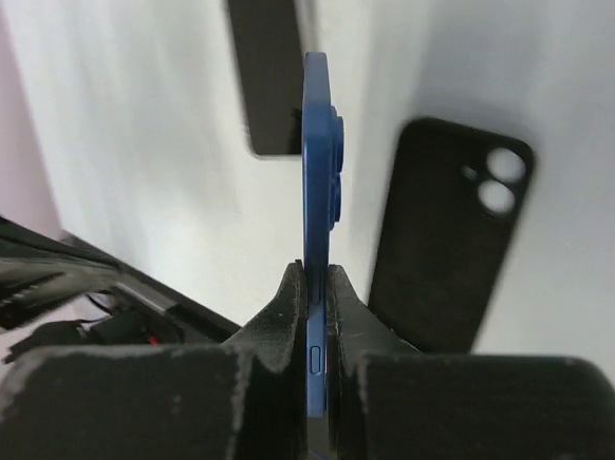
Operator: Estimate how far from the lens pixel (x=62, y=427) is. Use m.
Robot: 0.032 metres, roughly.
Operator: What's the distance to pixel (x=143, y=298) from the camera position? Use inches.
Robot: Its depth is about 22.3 inches.
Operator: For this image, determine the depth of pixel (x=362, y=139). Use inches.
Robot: The camera is 10.2 inches from pixel (x=362, y=139).
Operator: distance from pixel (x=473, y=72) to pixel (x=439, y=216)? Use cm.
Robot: They're about 8.0 centimetres apart.
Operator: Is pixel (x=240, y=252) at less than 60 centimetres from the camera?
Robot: yes
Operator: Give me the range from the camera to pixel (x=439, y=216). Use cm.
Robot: The camera is 23.6 centimetres from pixel (x=439, y=216).
